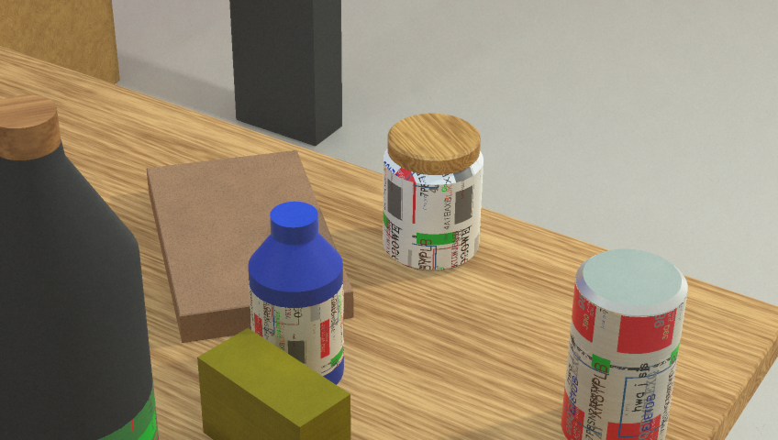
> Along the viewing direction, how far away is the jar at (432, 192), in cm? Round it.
Around 102 centimeters.
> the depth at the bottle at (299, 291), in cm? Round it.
The bottle at (299, 291) sits about 90 centimeters away.
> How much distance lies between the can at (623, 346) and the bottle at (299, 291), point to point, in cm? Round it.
About 20 centimeters, straight-line.
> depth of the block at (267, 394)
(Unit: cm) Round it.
I'd say 86 centimeters.
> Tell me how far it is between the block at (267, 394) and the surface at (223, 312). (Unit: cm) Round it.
Around 14 centimeters, point to point.
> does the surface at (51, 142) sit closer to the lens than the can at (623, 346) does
Yes
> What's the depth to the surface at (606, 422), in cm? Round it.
Somewhere near 88 centimeters.
